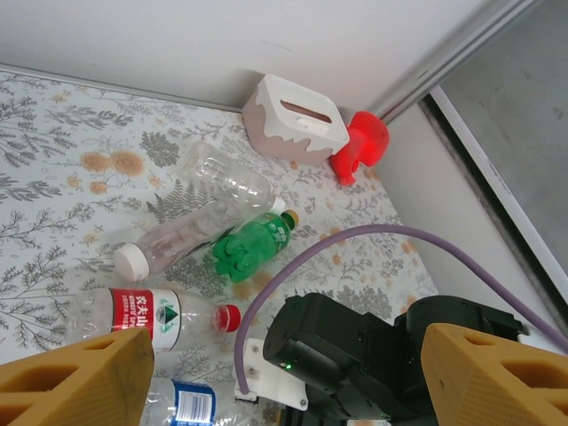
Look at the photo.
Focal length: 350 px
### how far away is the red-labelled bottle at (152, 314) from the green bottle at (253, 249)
around 161 mm

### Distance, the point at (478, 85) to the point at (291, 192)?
around 534 mm

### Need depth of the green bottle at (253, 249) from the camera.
around 454 mm

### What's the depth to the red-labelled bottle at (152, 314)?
around 325 mm

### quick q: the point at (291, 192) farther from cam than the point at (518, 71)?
no

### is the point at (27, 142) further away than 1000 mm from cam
no

